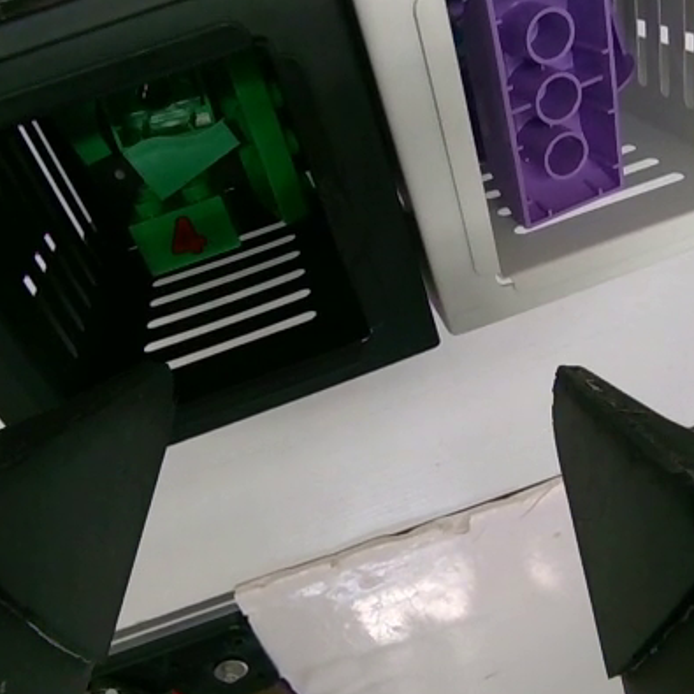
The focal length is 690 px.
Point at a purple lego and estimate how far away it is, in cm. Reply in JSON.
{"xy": [540, 39], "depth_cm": 17.0}
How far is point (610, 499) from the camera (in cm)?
11.1
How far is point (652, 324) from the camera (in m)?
0.36
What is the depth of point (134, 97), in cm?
21.3
